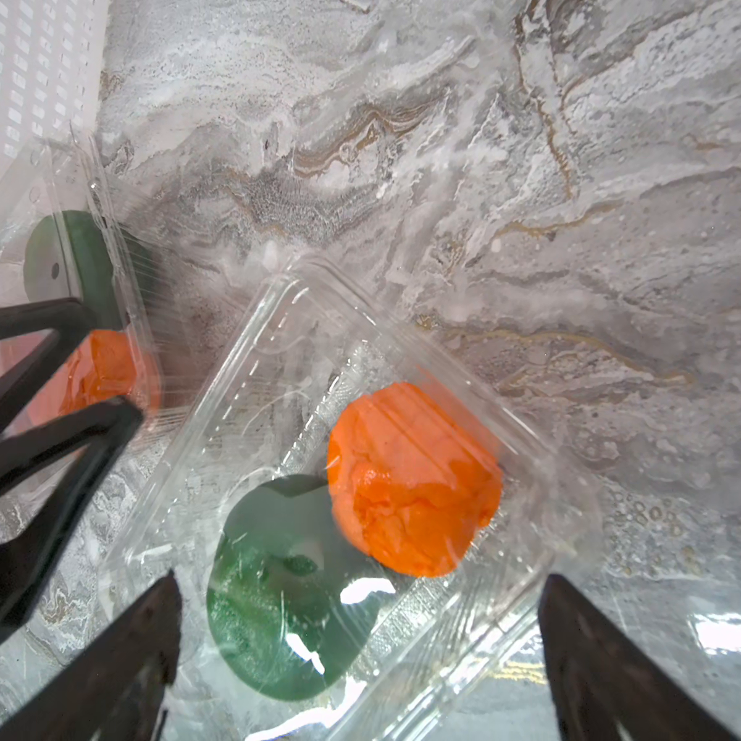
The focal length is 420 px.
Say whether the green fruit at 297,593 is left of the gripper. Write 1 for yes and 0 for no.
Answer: 1
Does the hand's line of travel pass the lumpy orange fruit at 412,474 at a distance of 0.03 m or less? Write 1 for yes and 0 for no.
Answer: 1
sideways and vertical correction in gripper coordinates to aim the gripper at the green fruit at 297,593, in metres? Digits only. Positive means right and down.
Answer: [-0.020, 0.041]
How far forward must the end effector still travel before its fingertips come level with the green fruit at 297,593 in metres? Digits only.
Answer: 0.032
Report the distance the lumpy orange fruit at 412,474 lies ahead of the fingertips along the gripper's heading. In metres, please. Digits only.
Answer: 0.044
